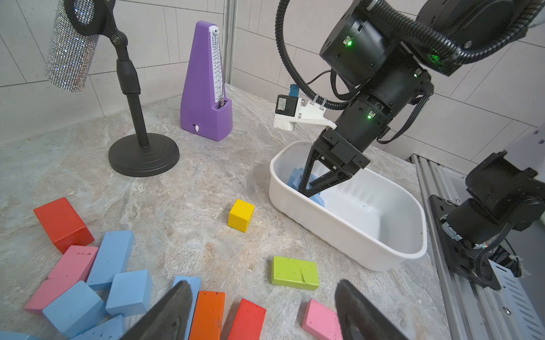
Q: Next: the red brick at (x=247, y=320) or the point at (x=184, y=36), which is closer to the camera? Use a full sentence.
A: Comparing how far the red brick at (x=247, y=320) and the point at (x=184, y=36) are from the camera, the nearer is the red brick at (x=247, y=320).
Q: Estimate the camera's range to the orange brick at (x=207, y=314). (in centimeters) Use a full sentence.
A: Along the camera's viewing axis, the orange brick at (x=207, y=314) is 18.7 centimeters out.
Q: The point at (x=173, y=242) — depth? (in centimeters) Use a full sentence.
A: From the viewpoint of this photo, the point at (x=173, y=242) is 24.8 centimeters away.
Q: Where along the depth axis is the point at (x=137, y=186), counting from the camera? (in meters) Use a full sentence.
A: Along the camera's viewing axis, the point at (x=137, y=186) is 0.299 meters out.
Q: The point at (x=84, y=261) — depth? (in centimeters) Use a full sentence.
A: The distance between the lens and the point at (x=84, y=261) is 20.1 centimeters.
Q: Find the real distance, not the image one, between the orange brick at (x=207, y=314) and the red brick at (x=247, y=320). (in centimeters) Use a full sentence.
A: The orange brick at (x=207, y=314) and the red brick at (x=247, y=320) are 3.9 centimeters apart.
